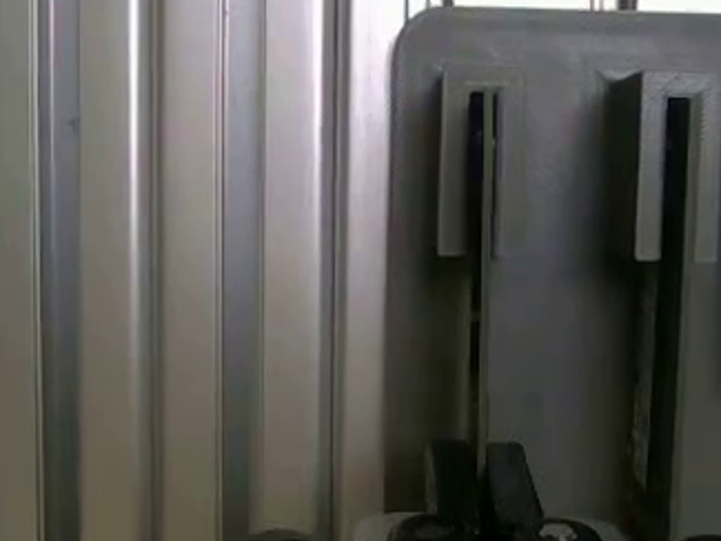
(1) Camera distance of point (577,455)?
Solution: 18.6 centimetres
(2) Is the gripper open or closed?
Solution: Nearly closed, with a narrow gap
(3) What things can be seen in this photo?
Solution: A ribbed, silvery surface, a dark grey panel with slotted brackets, and the black fingers of a gripper are in view.
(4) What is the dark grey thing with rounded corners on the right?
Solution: A panel with raised, slotted brackets
